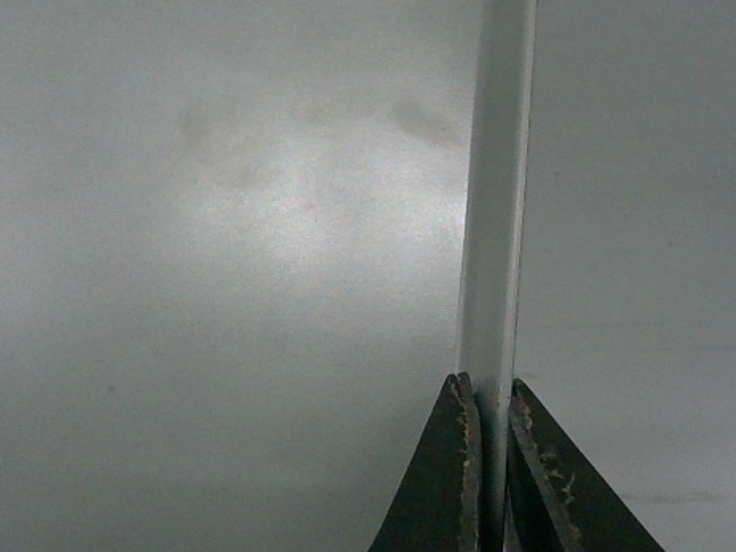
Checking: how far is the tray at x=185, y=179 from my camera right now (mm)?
127
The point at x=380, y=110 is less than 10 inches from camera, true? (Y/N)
Y.
